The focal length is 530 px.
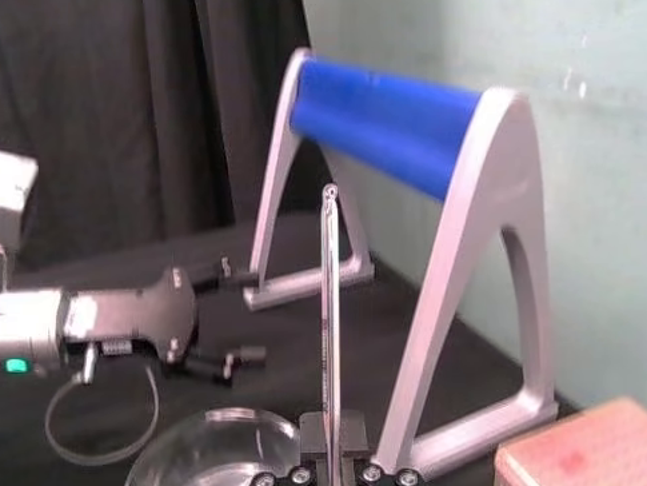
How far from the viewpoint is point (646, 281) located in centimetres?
66.7

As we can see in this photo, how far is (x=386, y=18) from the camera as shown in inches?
40.82

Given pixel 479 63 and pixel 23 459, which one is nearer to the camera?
pixel 23 459

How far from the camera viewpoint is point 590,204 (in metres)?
0.715

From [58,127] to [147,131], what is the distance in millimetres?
227

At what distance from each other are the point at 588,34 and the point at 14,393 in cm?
76.5

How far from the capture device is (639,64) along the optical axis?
0.610 metres

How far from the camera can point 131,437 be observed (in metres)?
0.440

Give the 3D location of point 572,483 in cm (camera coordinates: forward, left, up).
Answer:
(32.6, -15.2, -14.7)

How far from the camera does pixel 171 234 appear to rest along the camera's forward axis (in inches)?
46.06

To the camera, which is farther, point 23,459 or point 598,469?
point 23,459

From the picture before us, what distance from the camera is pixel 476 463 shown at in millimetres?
407

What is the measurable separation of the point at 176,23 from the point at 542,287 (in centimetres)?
86.9

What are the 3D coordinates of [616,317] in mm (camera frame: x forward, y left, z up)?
(719, -393, -99)

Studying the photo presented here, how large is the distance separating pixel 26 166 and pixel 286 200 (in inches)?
35.43

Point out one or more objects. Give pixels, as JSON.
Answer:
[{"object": "rod", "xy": [328, 310]}]

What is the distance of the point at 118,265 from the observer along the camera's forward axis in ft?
2.391

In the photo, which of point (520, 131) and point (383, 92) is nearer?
point (520, 131)
